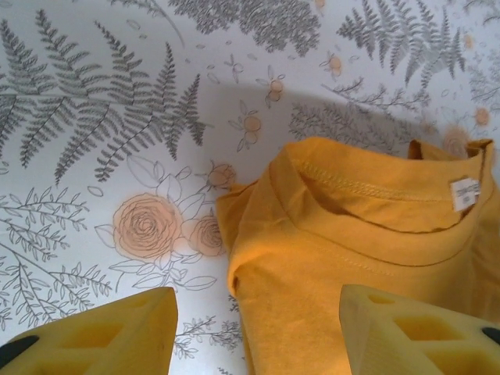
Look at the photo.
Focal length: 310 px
**How far off is the small white label @ x=466, y=189 from the hand's fingertips? Answer in a sentence.**
Distance is 16.3 cm.

**Do I correct left or right to get aligned with the cloth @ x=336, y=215? Tell me briefly.**
From what I can see, right.

**So how far away from us is the cloth in this picture? Tell me briefly.**
Approximately 14.9 cm.

